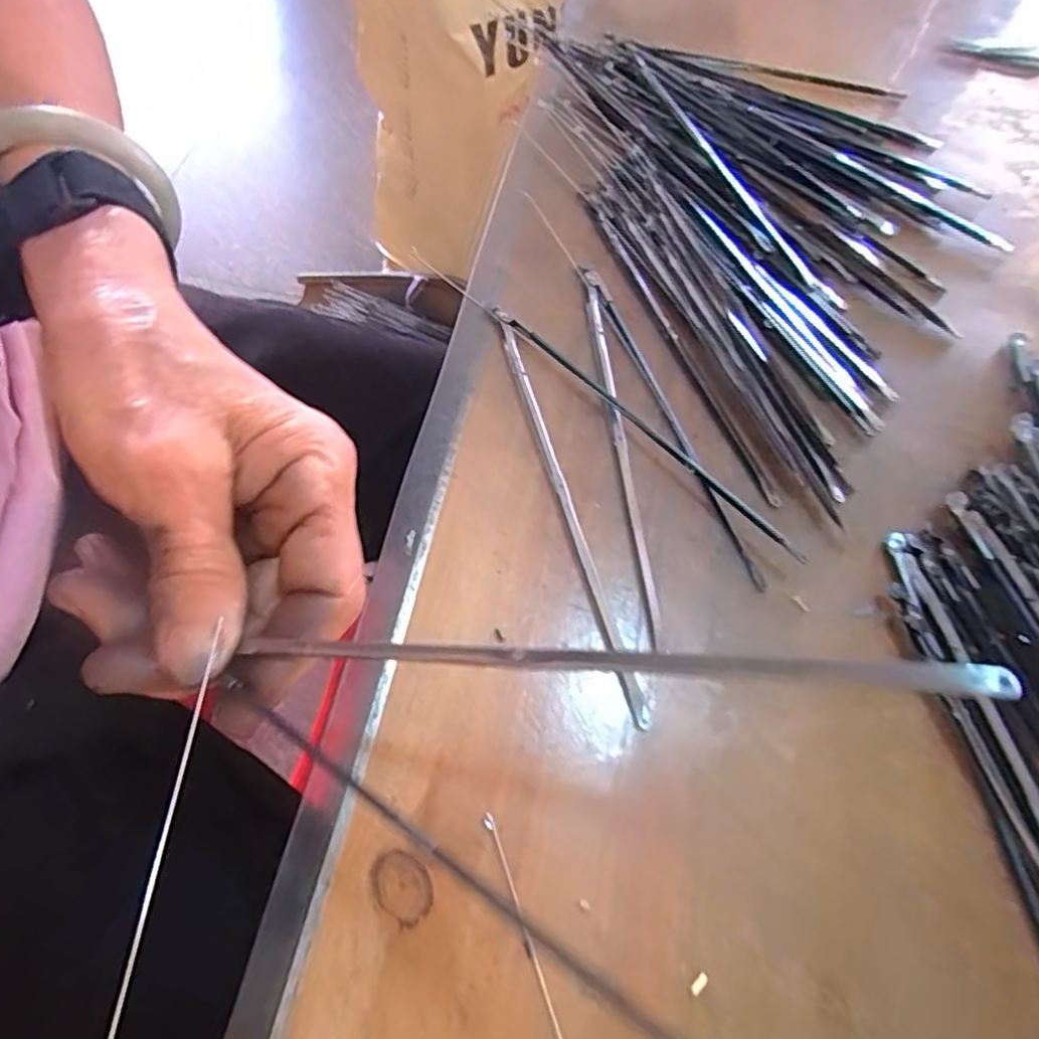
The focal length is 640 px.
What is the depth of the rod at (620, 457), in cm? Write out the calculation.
Edge pixels: (589, 270), (655, 649)
Physical span ≈ 15.9 cm
Span in the image = √((655 − 589)² + (649 − 270)²) = 385 px
Distance = focal length × physical span ÷ span in the image = 640 × 15.9 ÷ 385 = 26.4 cm
